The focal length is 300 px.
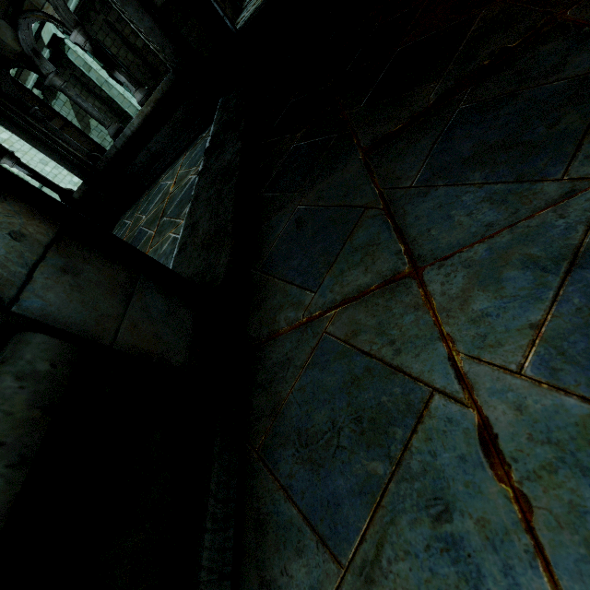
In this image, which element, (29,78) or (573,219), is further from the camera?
(29,78)

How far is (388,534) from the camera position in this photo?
795 millimetres

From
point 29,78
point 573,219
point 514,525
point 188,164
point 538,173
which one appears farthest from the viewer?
point 29,78

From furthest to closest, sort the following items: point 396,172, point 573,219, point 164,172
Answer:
1. point 164,172
2. point 396,172
3. point 573,219

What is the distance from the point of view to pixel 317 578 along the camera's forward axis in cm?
85

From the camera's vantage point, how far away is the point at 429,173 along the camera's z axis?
139 centimetres

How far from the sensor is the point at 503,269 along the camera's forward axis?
0.94 meters

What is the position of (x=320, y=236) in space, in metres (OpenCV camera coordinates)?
(0.14, -0.32, 1.59)

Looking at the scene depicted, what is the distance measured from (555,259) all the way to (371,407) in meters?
0.71

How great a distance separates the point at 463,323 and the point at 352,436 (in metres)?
0.52

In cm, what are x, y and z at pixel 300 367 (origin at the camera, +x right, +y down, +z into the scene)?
(3, 31, 127)

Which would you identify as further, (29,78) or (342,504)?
(29,78)

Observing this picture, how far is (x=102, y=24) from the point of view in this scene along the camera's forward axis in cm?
1289

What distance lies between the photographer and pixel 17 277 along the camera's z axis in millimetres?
970

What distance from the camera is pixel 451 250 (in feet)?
3.68

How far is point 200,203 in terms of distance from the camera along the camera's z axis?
295cm

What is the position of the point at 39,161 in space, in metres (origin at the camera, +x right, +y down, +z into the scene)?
(-13.73, -7.15, 15.83)

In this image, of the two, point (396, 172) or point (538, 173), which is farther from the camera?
point (396, 172)

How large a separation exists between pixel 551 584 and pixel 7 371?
4.27ft

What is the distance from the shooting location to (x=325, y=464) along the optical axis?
3.26 feet

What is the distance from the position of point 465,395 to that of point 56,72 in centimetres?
761

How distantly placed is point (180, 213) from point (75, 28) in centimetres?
376

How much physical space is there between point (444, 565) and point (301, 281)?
1.12m
